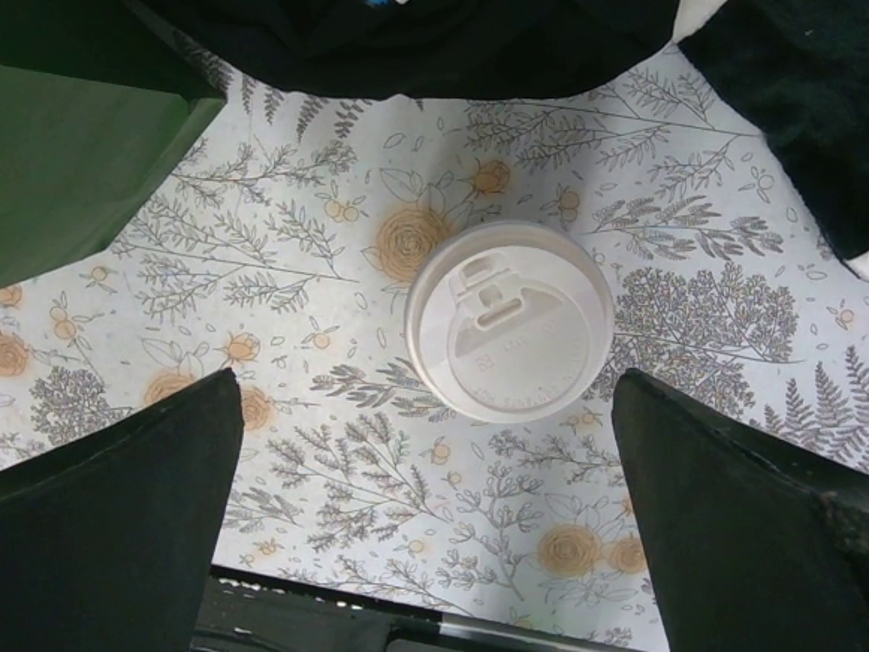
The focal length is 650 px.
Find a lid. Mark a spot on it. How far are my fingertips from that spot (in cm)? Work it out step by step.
Where the fingertips would meet: at (425, 380), depth ≈ 14.9 cm
Lid: at (509, 307), depth ≈ 26.4 cm
Ahead = object depth − fingertip depth = 26.4 − 14.9 = 11.5 cm
Right of the fingertips ≈ 3.3 cm
Down from the fingertips ≈ -1.6 cm
Straight-line distance = √(ahead² + right² + down²) = √(11.5² + 3.3² + (-1.6)²) = 12.1 cm
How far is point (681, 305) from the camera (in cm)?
36.8
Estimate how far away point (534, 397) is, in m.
0.28
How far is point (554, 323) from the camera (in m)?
0.27
